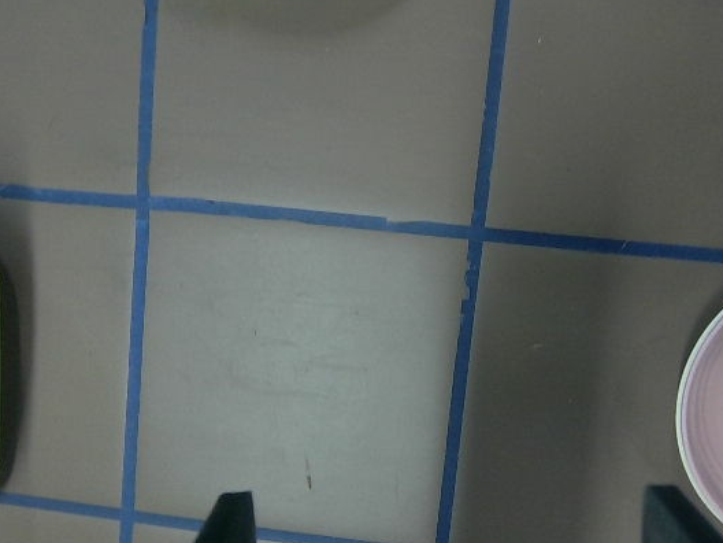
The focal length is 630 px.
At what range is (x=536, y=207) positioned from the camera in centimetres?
43.7

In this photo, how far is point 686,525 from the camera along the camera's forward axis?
0.403ft

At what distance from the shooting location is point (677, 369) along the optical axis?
436 mm

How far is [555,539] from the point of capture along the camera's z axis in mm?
460

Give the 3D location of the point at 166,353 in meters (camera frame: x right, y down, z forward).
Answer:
(-0.146, 0.061, 0.483)

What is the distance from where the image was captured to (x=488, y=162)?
438mm

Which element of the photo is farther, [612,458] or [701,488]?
[612,458]

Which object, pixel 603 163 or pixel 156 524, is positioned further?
pixel 156 524

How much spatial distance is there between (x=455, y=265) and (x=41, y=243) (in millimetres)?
308

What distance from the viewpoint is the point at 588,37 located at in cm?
42.0

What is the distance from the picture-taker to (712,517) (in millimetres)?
443

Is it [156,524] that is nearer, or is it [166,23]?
[166,23]

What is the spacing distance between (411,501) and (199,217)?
0.261 meters

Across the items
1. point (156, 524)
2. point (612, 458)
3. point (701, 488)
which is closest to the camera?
point (701, 488)

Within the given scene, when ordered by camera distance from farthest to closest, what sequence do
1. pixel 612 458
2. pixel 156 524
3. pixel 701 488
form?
pixel 156 524
pixel 612 458
pixel 701 488

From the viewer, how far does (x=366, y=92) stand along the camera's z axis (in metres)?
0.444

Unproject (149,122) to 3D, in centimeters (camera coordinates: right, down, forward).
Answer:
(-15.2, -10.7, 46.6)

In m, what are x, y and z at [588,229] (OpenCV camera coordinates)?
(0.157, -0.029, 0.434)

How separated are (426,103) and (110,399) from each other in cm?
32.3

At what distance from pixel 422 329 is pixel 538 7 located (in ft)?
0.768

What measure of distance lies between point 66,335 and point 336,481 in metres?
0.232

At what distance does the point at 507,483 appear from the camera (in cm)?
46.0

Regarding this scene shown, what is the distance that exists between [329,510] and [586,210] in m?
0.290
